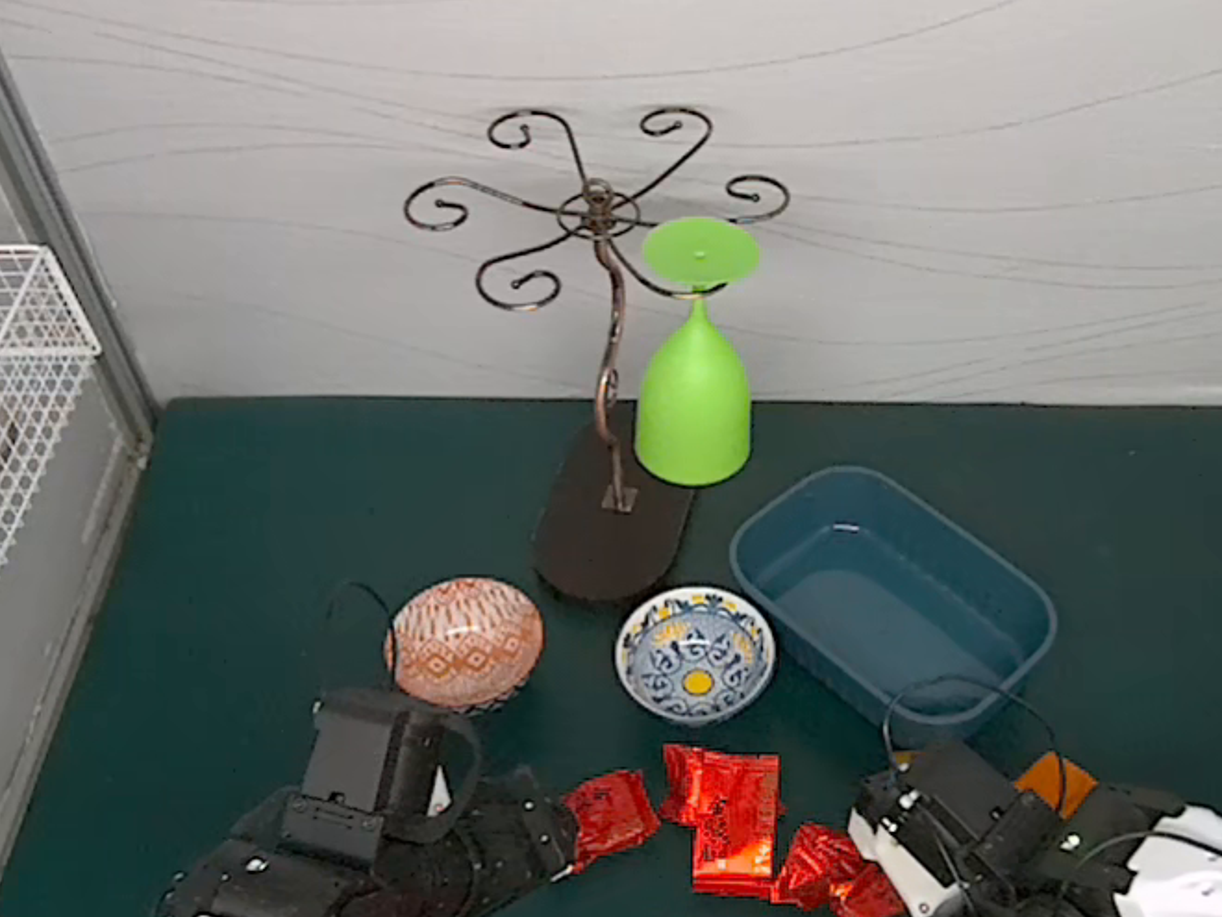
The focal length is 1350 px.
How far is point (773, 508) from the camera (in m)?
1.087
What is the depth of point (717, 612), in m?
1.054
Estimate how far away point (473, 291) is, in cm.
84.3
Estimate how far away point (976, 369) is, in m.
1.232
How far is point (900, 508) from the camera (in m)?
1.102
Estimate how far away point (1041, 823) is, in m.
0.698
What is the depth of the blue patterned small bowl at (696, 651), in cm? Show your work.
Physical size: about 12.8 cm
Opposite edges: (611, 651), (780, 651)
Size in pixels = 780 - 611 = 169 px
Depth = focal length * physical size / size in pixels = 1350 * 12.8 / 169 = 102.2 cm
